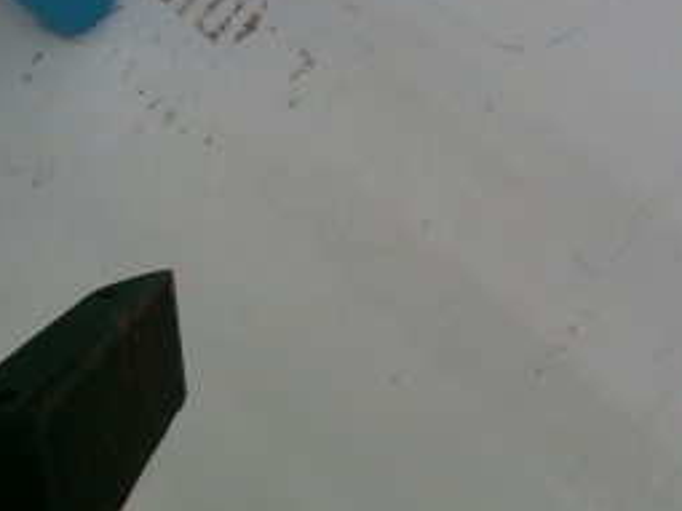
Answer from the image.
How far off is the surface at <62, 89> from whoever took this picture in mm? Answer: Around 335 mm.
What distance separates the surface at <46, 201> from the camera in mm? Answer: About 323 mm.
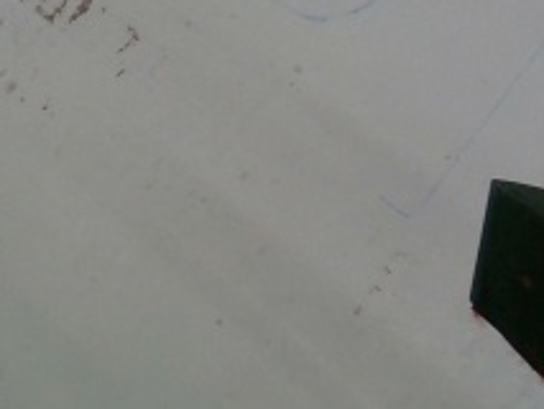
How far off is the surface at <238, 208> from whoever took this picture in mm? Answer: Around 292 mm.
What distance separates the surface at <537, 21> from the camera in mm? Answer: About 323 mm.
